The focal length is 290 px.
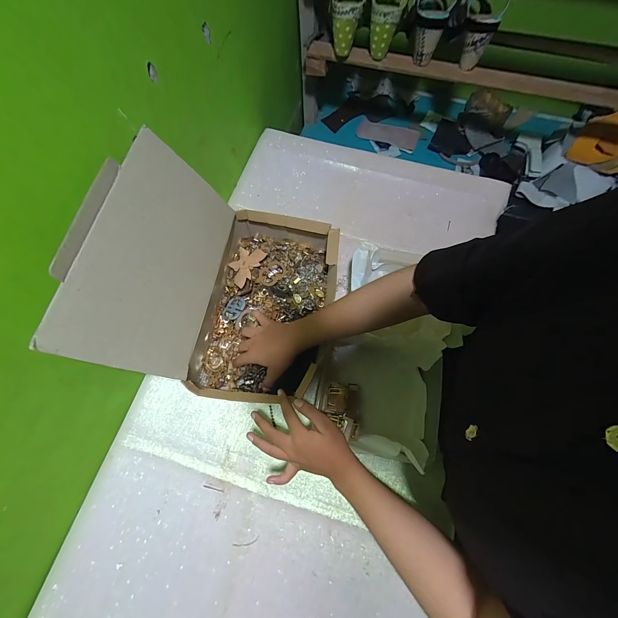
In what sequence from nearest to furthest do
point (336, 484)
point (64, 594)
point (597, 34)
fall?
point (336, 484) → point (64, 594) → point (597, 34)

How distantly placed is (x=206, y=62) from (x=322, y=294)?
1.425 ft

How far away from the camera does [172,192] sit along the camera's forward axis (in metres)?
0.426

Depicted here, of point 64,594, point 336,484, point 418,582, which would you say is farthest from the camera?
point 64,594

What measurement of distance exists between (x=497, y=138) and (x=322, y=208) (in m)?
0.599

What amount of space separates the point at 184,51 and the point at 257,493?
73.3cm

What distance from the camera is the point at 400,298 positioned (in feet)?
1.254

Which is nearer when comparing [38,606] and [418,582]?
[418,582]

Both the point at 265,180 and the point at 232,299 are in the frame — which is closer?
the point at 232,299

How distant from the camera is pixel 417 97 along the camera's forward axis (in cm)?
91.6

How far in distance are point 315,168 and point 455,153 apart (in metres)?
0.466

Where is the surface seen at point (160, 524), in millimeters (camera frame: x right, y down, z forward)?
(-245, 354, 473)

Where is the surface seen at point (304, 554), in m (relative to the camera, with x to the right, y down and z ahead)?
(-0.007, 0.390, 0.462)

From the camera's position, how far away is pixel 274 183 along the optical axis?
676mm

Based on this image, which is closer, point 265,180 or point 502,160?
point 265,180

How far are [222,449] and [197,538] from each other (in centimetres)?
13.5

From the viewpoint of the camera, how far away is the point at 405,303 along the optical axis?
0.385m

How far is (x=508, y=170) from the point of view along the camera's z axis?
2.634ft

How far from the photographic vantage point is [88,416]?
17.63 inches

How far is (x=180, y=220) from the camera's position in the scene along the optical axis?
0.444m

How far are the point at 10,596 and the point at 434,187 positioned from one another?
101.9cm

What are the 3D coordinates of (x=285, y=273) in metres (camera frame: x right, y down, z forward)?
(-0.047, -0.071, 0.556)

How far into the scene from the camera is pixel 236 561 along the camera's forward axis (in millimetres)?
457
